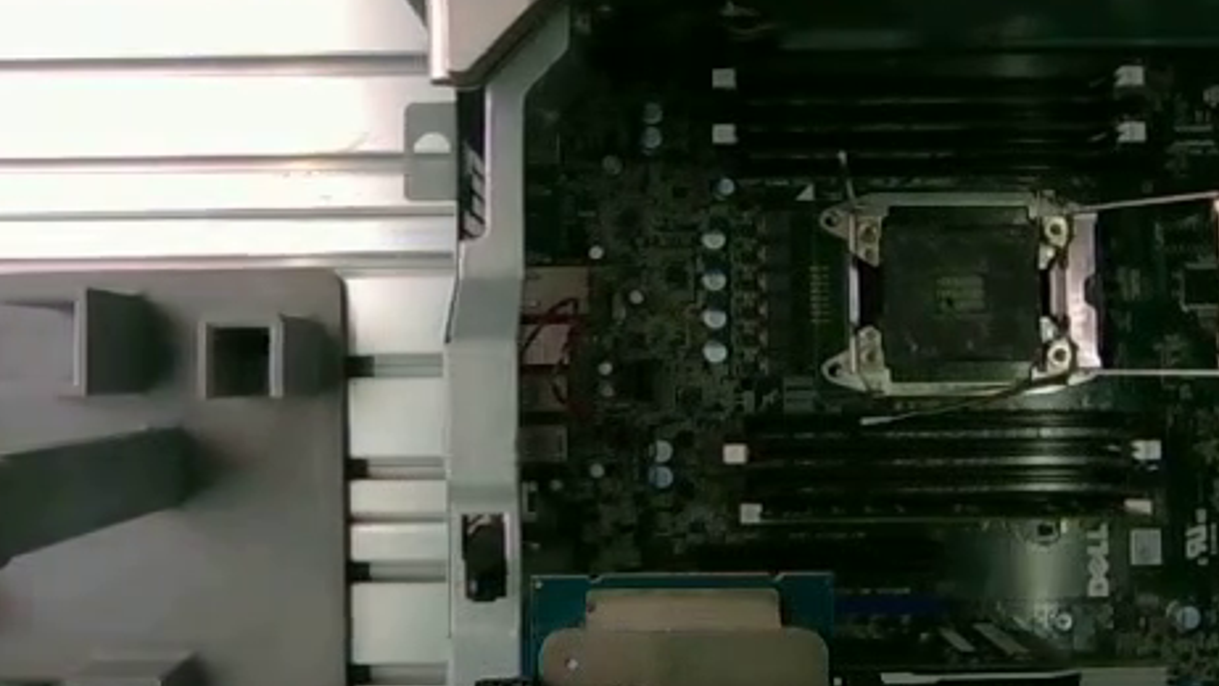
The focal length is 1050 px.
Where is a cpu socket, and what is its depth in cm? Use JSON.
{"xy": [964, 286], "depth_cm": 38.8}
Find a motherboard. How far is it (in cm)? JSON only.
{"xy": [964, 339], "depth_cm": 38.6}
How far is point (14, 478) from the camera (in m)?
0.283
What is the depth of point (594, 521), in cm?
38.7
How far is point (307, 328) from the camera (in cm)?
39.2
